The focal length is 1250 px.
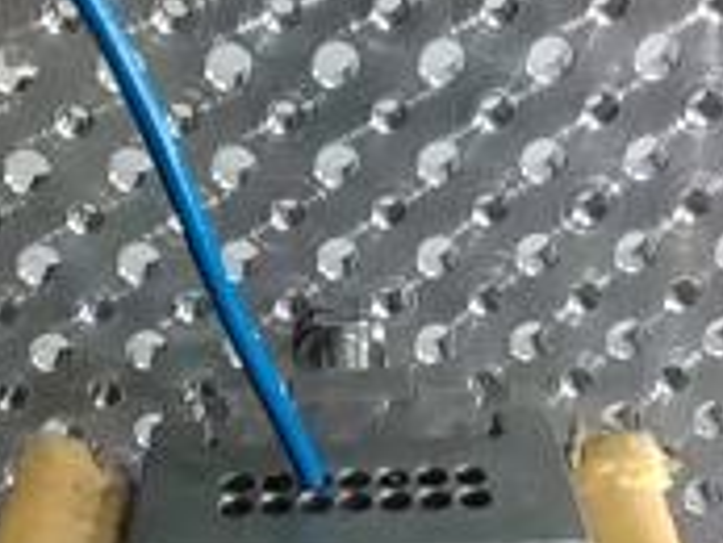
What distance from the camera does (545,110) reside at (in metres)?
0.230

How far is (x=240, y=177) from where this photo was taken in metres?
0.233

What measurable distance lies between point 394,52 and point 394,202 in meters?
0.029

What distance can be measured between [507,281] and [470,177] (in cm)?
2.3

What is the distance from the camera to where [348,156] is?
23.2 cm

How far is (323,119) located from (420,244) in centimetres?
3.1

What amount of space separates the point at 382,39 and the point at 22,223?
0.246 ft

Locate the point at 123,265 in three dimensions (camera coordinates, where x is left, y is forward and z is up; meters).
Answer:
(0.046, 0.239, 0.001)

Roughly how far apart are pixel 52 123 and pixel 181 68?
0.084 ft

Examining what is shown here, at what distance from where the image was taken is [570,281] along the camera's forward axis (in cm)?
24.5

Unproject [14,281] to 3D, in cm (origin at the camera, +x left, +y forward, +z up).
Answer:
(6.6, 23.8, -0.2)

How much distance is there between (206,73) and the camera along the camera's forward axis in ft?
0.733

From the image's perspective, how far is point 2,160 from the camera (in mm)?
229

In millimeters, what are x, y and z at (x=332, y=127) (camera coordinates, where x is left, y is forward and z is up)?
(5, 229, 26)

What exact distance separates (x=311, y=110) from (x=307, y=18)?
0.055 ft

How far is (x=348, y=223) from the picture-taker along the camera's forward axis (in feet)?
0.779

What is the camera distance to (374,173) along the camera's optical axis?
9.20 inches

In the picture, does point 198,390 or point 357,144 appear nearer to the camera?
point 357,144

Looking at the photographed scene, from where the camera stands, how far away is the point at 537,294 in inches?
9.68
